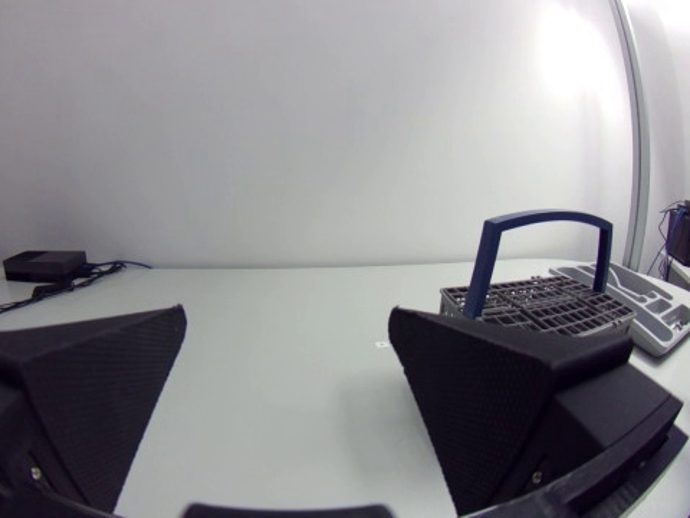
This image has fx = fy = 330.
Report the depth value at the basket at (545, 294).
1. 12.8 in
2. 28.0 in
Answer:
1.
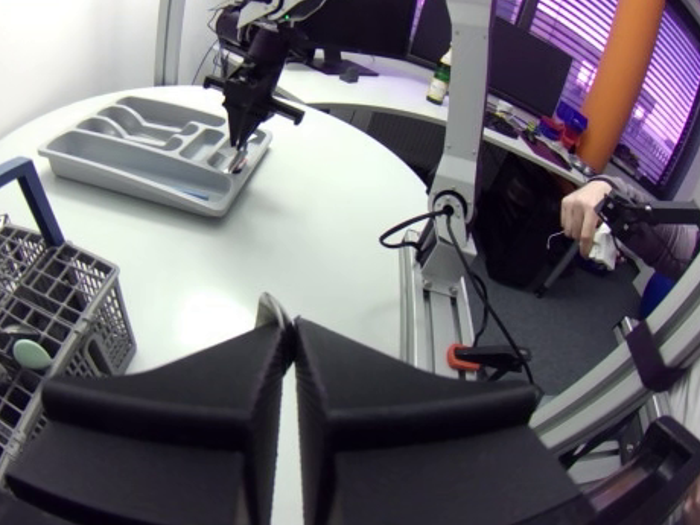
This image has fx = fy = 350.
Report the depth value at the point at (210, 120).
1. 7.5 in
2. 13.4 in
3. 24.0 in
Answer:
3.
